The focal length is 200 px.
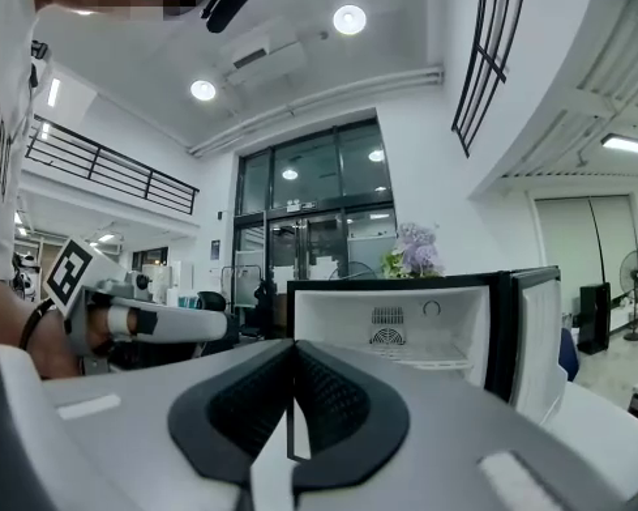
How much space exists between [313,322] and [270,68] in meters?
4.471

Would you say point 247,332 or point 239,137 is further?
point 239,137

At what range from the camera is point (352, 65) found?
2874mm

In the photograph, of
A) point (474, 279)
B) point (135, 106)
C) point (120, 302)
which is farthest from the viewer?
point (135, 106)

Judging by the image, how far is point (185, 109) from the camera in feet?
10.466

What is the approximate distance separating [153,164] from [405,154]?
5.225 meters

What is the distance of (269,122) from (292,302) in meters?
4.698

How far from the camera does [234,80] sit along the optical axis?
9.322 feet

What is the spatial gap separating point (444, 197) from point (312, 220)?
7.646 ft

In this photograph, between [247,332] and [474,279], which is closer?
[474,279]

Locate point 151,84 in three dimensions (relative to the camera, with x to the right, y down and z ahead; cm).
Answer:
(-331.7, -348.2, 227.3)

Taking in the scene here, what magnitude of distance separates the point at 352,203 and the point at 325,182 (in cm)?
74.9

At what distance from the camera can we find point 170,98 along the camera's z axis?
2772 mm

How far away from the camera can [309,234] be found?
3725mm

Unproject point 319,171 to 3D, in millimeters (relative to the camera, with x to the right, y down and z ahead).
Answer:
(22, -1726, 3851)

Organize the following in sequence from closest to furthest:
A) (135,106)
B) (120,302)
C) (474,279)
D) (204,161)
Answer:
(120,302), (474,279), (135,106), (204,161)

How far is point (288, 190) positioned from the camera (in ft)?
13.137

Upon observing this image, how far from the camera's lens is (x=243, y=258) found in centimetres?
407.0

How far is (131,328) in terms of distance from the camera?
4.25 inches

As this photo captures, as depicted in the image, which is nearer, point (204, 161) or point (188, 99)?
point (188, 99)

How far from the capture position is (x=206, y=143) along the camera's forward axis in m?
4.004

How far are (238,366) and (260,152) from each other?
522.2 centimetres

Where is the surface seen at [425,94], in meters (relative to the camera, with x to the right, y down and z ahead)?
(2.228, -3.123, 2.988)
